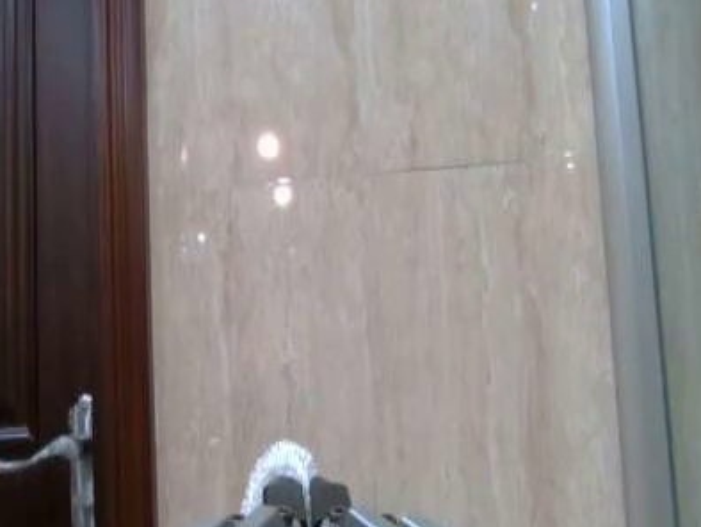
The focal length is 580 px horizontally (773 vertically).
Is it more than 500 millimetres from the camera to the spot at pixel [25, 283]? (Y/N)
Y
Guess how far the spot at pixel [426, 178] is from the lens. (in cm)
70
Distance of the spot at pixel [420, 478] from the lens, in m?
0.66
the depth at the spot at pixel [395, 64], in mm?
716
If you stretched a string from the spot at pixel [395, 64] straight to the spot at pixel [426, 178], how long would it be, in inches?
4
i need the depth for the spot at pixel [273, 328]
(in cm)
67
